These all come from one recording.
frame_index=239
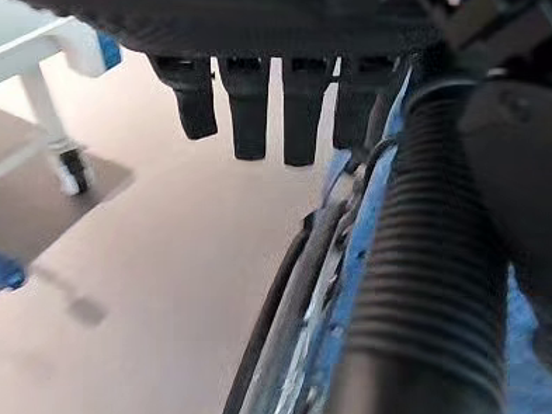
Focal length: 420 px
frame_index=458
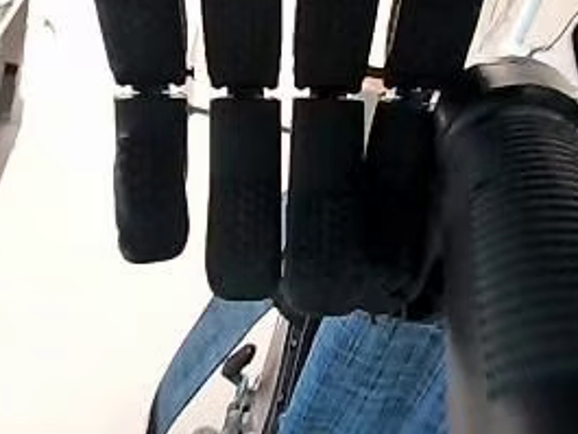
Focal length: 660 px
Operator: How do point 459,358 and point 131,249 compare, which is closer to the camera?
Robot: Point 459,358 sits closer.
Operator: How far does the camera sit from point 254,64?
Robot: That's 4.3 inches.
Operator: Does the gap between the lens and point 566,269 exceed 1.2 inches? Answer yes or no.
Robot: Yes.
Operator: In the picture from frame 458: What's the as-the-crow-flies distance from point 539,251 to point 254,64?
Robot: roughly 2.4 inches
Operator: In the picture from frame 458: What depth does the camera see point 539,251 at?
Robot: Around 2.6 inches.
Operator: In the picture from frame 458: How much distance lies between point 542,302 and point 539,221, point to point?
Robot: It's about 0.5 inches.
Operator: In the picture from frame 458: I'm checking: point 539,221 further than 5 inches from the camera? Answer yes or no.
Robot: No.
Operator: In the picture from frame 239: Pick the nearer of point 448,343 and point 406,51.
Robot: Point 448,343, I think.
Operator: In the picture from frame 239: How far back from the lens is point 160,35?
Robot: Around 2.9 inches.
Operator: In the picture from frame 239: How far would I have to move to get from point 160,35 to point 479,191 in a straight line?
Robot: The distance is about 2.3 inches.
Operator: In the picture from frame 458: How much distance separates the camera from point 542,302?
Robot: It's roughly 2.4 inches from the lens.
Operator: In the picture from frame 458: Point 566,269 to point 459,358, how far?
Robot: That's roughly 0.5 inches.
